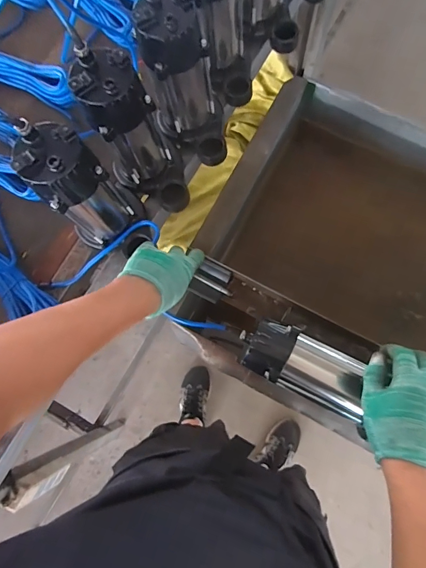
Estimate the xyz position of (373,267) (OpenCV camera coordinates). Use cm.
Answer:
(36.9, -3.8, 82.0)

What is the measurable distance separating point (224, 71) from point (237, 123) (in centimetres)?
76.6

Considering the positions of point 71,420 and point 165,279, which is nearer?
point 165,279

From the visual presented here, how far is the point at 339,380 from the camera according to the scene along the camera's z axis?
1.869 feet

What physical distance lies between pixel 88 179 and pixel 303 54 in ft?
3.738

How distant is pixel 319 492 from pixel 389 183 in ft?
3.316

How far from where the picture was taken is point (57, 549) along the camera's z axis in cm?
24.5

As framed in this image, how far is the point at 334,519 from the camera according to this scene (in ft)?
3.781

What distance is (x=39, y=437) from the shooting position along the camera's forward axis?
116.2cm

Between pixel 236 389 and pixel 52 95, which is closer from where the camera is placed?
pixel 52 95

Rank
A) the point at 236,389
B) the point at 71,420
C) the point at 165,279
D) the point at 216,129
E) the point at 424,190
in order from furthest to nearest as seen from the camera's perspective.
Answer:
the point at 236,389 → the point at 71,420 → the point at 424,190 → the point at 216,129 → the point at 165,279

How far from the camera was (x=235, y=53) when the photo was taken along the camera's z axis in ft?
2.217

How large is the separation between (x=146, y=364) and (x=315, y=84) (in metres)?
1.061

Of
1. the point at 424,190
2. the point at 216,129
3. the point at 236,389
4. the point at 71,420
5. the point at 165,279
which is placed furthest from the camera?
the point at 236,389

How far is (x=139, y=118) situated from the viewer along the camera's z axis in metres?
0.528

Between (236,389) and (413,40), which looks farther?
(413,40)

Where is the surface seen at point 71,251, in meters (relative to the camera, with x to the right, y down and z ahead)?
(-0.256, -0.059, 0.681)

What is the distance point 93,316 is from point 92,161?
213 millimetres

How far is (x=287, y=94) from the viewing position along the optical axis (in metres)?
0.709

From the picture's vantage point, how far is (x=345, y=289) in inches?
33.04

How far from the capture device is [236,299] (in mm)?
636

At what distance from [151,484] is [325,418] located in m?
0.342

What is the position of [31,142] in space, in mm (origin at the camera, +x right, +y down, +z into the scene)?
(-223, -175, 465)
